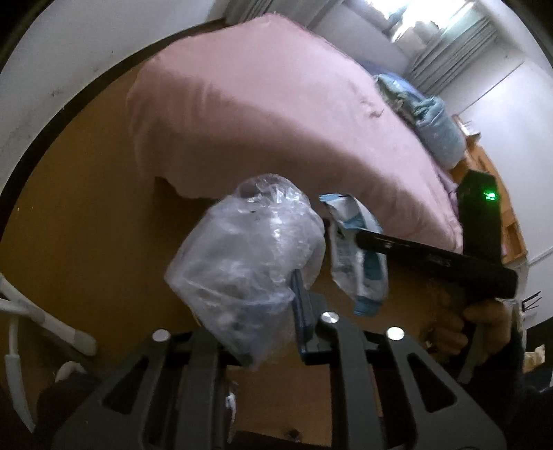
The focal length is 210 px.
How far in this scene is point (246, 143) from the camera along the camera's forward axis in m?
0.365

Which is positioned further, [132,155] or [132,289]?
[132,155]

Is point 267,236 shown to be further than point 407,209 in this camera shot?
No

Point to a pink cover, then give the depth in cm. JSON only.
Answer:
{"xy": [277, 104], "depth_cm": 39.9}

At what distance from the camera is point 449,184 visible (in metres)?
1.216

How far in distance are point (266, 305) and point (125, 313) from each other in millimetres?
590

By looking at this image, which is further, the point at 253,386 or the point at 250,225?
the point at 253,386

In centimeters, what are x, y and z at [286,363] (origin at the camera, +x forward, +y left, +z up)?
(60.4, -2.9, -45.2)

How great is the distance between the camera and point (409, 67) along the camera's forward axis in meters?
1.885

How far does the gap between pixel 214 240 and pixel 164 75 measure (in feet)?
1.328

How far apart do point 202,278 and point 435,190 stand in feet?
4.354

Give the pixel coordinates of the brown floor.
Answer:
(86, 215)

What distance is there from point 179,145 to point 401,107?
5.933 feet

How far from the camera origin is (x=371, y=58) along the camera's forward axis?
6.179 ft

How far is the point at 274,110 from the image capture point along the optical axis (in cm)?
37.6

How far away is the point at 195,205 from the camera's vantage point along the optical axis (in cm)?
68.6

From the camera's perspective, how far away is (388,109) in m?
1.262

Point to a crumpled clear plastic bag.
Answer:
[249, 263]

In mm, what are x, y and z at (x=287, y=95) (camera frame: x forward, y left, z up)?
(453, -25, 326)

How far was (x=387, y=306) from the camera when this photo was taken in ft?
3.045
